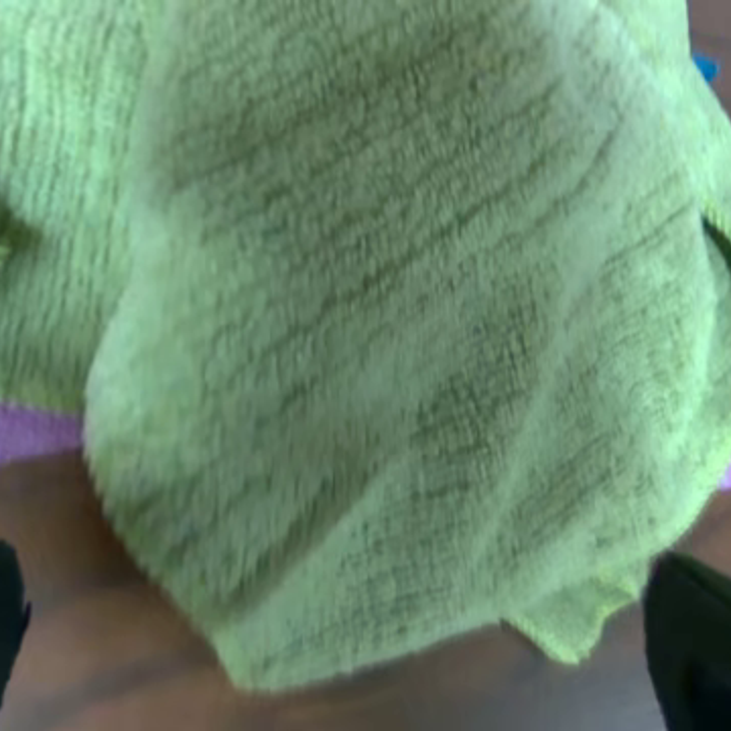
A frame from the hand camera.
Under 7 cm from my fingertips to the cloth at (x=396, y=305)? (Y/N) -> Y
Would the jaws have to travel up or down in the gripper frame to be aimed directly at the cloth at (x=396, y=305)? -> up
